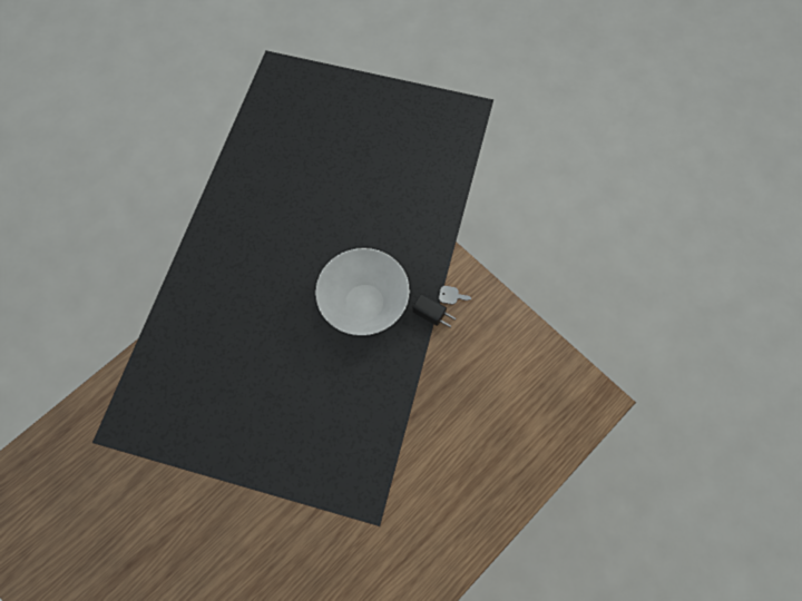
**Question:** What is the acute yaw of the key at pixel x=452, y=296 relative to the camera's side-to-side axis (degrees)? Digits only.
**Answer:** 11

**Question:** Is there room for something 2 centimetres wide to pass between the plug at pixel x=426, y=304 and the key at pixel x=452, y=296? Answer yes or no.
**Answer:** No

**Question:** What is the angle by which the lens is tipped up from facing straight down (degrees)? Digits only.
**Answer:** 21

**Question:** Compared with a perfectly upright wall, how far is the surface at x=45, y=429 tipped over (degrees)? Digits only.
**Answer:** 90

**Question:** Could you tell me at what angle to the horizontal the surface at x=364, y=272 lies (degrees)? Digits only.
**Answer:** 49

